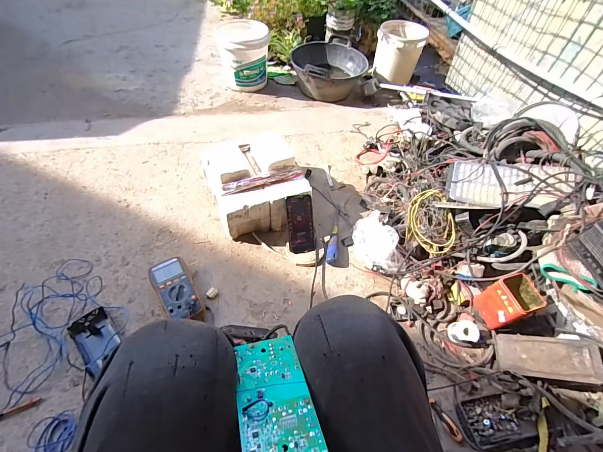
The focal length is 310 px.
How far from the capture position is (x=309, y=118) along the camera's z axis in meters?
1.431

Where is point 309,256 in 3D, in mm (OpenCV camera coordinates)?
(24, 87, 904)

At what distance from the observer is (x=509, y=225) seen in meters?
0.873

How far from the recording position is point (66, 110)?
142.2 cm

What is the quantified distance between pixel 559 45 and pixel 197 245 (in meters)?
1.328

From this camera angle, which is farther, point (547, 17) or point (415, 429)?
point (547, 17)

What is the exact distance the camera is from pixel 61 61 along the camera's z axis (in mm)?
1677

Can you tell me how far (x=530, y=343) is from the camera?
2.330 ft

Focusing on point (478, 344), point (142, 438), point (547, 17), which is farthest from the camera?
point (547, 17)

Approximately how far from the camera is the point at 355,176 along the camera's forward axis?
1.158 meters

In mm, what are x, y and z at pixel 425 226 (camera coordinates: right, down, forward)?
(373, 2, 934)

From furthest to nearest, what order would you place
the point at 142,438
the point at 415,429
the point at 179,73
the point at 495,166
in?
the point at 179,73 → the point at 495,166 → the point at 415,429 → the point at 142,438

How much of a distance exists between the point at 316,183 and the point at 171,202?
1.629 feet

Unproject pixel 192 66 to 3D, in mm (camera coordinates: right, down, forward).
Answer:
(-599, -873, 1703)

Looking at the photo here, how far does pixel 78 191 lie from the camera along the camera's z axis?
40.19 inches

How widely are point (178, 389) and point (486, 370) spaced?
75.7 cm

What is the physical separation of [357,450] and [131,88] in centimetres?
182.0

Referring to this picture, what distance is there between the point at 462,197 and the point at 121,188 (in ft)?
3.482

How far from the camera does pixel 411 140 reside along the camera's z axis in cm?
122.2

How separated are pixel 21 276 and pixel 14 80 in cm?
134.1

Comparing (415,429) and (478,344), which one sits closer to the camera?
(415,429)

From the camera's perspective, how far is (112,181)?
1066 millimetres

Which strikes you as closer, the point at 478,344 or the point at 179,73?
the point at 478,344
